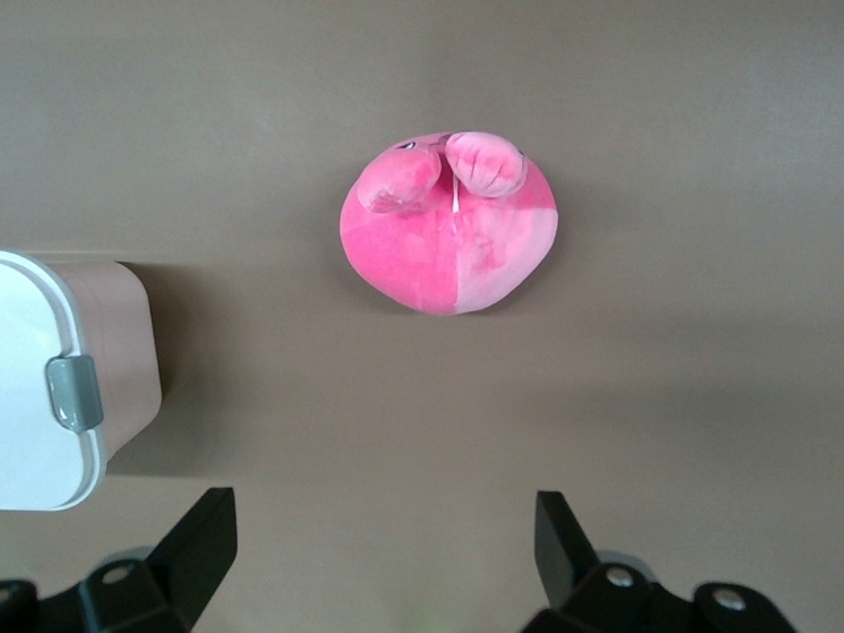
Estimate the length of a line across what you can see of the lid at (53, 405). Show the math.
Physical size ≈ 21.3 cm
Edge pixels: (53, 272), (53, 509)
Apparent size = 509 - 272 = 237 px
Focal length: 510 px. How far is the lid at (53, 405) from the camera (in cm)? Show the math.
Depth = focal length × physical size / apparent size = 510 × 21.3 / 237 = 45.8 cm
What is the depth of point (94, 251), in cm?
55.6
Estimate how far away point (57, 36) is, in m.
0.51
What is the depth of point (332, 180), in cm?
51.2
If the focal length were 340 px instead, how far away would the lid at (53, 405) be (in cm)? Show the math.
Depth = focal length × physical size / apparent size = 340 × 21.3 / 237 = 30.6 cm
